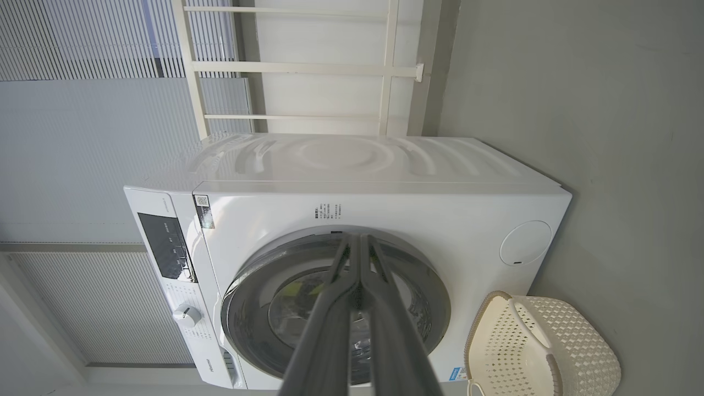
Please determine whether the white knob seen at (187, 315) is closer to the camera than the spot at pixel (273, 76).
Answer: yes
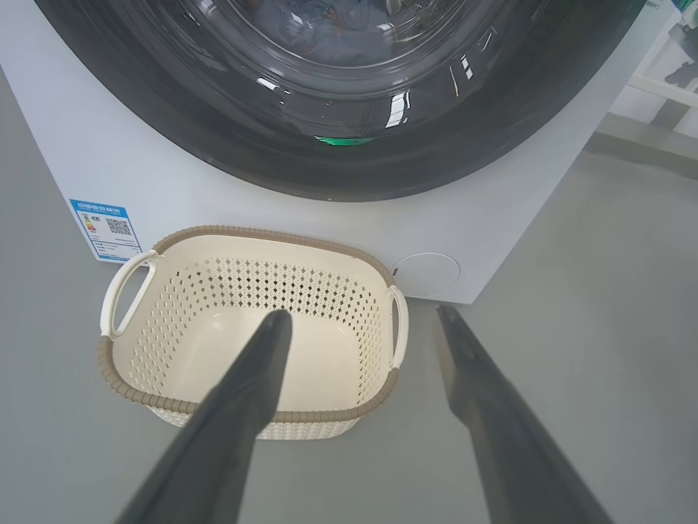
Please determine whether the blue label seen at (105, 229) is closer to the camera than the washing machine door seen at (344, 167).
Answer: no
